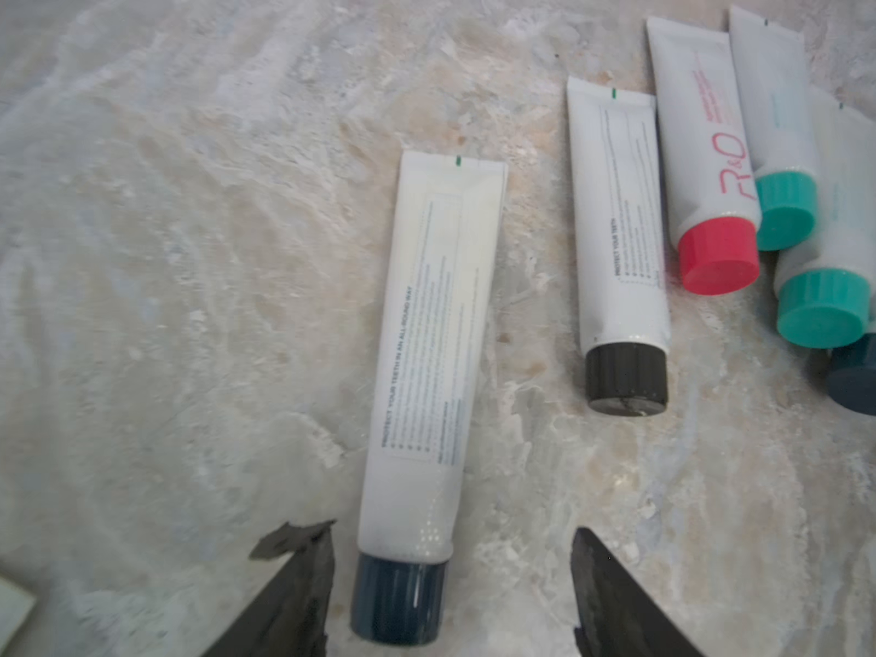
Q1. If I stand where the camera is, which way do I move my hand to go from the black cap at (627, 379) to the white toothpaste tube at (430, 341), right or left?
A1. left

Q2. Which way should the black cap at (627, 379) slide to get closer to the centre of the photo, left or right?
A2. left

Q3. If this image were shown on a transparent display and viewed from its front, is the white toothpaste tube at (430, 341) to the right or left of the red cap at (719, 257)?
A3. left

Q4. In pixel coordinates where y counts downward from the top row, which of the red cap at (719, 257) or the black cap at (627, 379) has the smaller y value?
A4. the red cap

